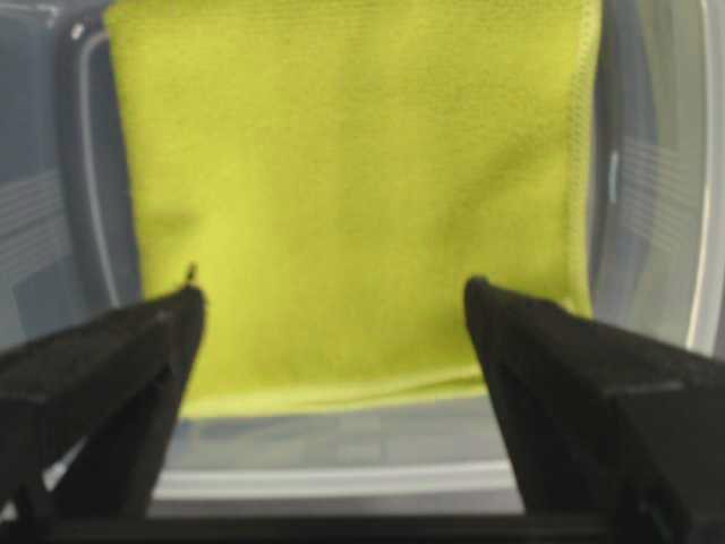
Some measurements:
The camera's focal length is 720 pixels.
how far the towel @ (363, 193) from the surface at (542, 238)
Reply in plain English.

2 inches

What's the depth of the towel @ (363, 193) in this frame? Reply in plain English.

Close to 9 inches.

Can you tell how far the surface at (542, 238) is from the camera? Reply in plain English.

Looks like 9 inches.

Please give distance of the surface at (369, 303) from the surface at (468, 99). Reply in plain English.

It's about 3 inches.

